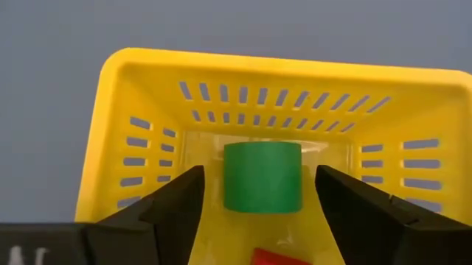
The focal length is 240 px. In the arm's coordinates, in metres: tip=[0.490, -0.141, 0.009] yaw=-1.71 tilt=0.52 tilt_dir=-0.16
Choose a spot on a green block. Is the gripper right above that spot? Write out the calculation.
Green block: pixel (262, 177)
Where the gripper would land: (259, 174)
Offset right in the image ≈ -0.001 m
Offset up in the image ≈ -0.001 m
Image right, in the arm's axes = (cos(yaw), sin(yaw)) = (cos(-1.71), sin(-1.71)) = (-0.139, -0.990)
Image up, in the arm's axes = (-sin(yaw), cos(yaw)) = (0.990, -0.139)
Move = offset right * image right + offset up * image up = -0.001 * (-0.139, -0.990) + (-0.001) * (0.990, -0.139) = (-0.001, 0.001) m
Target = tip + move = (0.490, -0.141) + (-0.001, 0.001) = (0.489, -0.140) m
Distance to move = sqrt((-0.001)^2 + 0.001^2) = 0.001 m
Lined up (within 0.02 m)? 0.001 < 0.02, so yes
